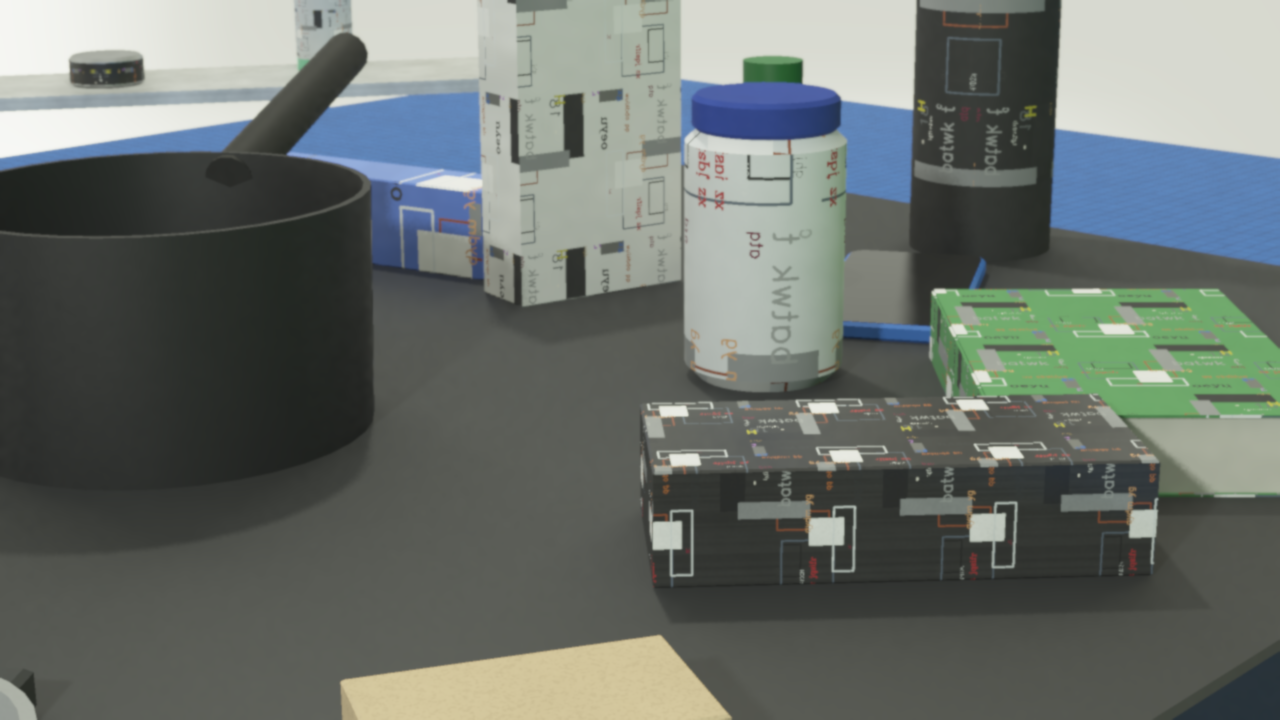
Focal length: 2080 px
From the phone at pixel (x=900, y=291), how far is the box at pixel (x=894, y=490) in mm?
about 354 mm
Depth comparison between the jar at pixel (x=764, y=235) and the spot at (x=605, y=322): which is farther?
the spot at (x=605, y=322)
What distance is the phone at pixel (x=900, y=291) from the camera at in mm?
about 1007 mm
What's the difference between how far the book at pixel (x=1137, y=365) is and how far the box at pixel (x=894, y=490) is from the camera in mm?
about 137 mm
In the actual world, the spot at (x=674, y=165) is how far from the book at pixel (x=1137, y=365) in mm?
about 315 mm
Find how much deeper the spot at (x=986, y=82) is than the spot at (x=791, y=576) in this image. In mm, please.
about 405 mm
What is the direct line distance between the spot at (x=1137, y=484) and the jar at pixel (x=764, y=235) in mm?
about 232 mm
